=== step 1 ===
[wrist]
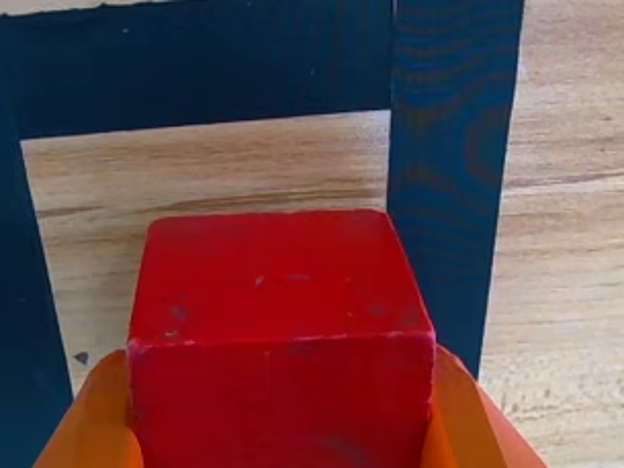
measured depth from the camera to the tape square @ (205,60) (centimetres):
13.2
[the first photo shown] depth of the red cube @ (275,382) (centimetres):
10.4
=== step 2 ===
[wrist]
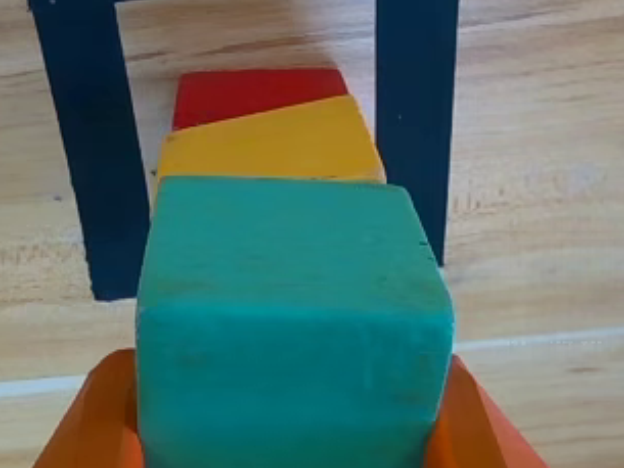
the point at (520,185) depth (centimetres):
22.9
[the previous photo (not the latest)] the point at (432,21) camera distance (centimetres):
13.4
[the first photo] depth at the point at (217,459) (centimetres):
10.9
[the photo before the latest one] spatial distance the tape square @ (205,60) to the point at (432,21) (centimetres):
3.6
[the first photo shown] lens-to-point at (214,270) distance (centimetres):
11.8
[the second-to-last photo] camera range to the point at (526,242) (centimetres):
15.2
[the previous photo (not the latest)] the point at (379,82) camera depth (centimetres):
13.7
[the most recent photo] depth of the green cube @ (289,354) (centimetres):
10.1
